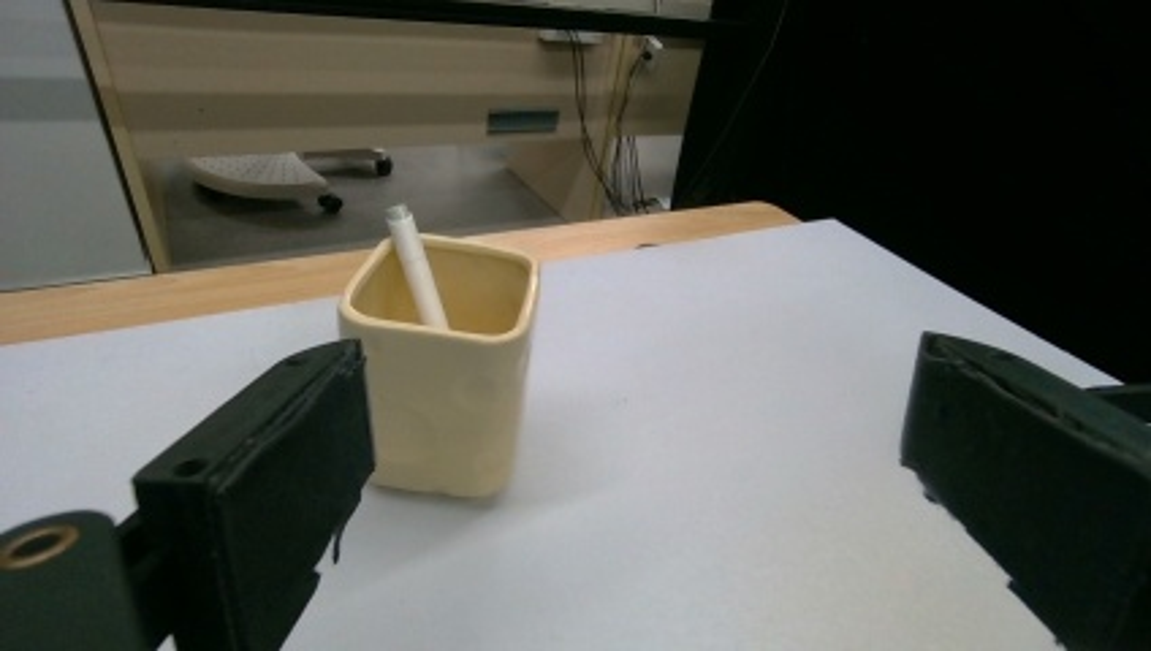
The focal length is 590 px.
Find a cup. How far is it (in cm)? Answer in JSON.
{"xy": [443, 364], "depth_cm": 24.6}
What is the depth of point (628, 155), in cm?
186.4
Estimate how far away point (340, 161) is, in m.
2.061
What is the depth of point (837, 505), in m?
0.346
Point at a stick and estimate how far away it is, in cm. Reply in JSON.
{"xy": [413, 267], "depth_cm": 27.9}
